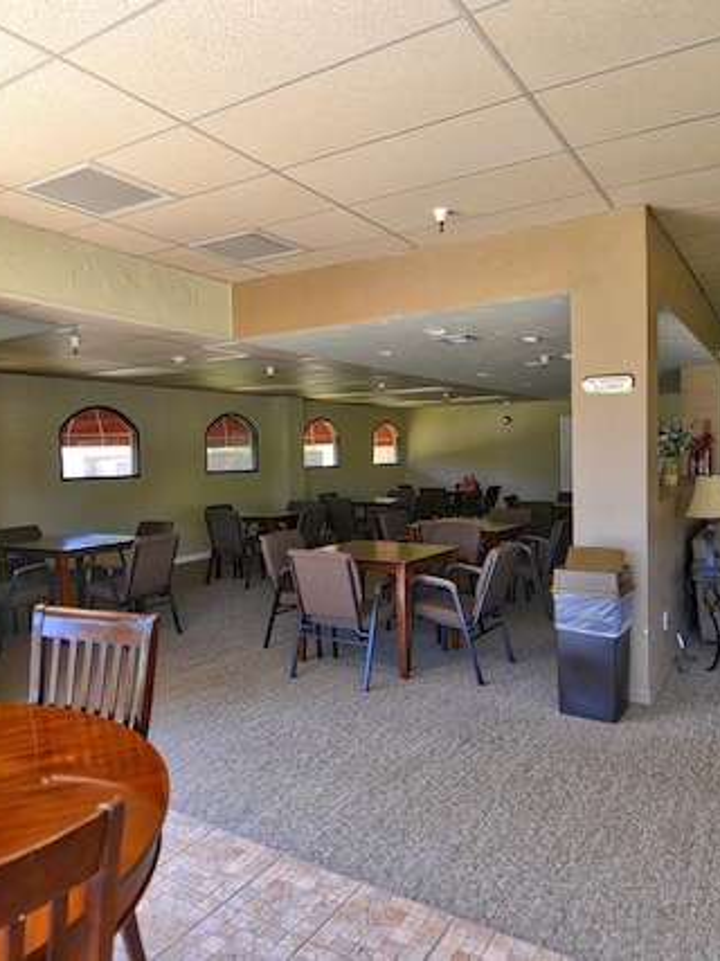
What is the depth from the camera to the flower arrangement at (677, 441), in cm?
465.2
